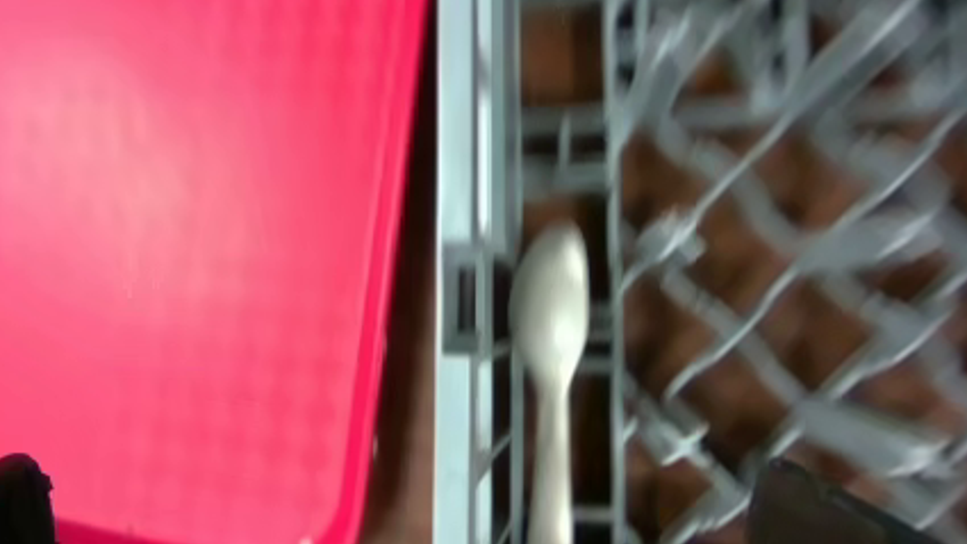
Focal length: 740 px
- Suppose you drive the end effector forward by 7 cm. Would you still come up short of the white plastic spoon located at <549, 290>? (yes/no)
- Yes
- Horizontally speaking, is the white plastic spoon located at <549, 290> right of the tool tip? (yes/no)
- Yes
